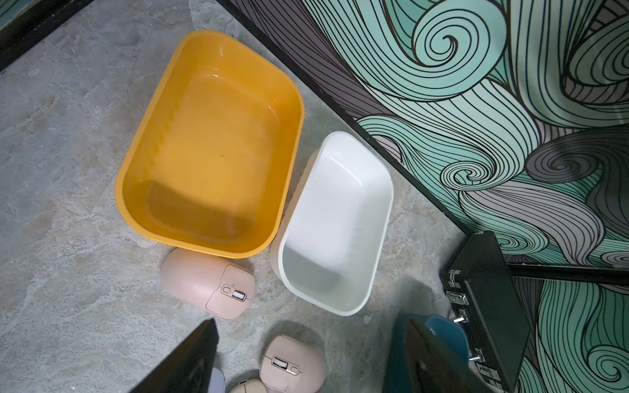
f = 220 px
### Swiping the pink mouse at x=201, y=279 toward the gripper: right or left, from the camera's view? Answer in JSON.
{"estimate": "right"}

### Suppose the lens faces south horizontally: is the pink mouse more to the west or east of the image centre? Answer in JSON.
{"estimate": "east"}

